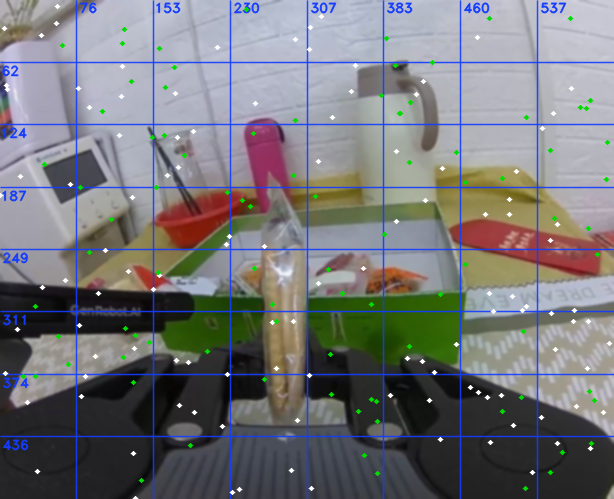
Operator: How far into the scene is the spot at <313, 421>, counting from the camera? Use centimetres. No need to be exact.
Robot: 22
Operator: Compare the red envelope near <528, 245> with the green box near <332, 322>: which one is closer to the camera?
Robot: green box
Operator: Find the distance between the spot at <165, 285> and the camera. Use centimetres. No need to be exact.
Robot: 23
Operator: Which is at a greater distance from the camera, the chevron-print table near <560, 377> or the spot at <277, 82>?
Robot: spot at <277, 82>
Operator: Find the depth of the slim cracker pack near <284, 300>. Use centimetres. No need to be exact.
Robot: 9
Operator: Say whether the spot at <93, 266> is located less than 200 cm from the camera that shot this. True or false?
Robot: True.
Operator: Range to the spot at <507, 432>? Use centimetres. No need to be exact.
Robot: 5
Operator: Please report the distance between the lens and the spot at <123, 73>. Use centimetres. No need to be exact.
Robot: 65
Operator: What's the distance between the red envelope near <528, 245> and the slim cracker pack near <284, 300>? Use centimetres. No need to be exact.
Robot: 43
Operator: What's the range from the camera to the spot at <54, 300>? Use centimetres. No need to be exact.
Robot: 10
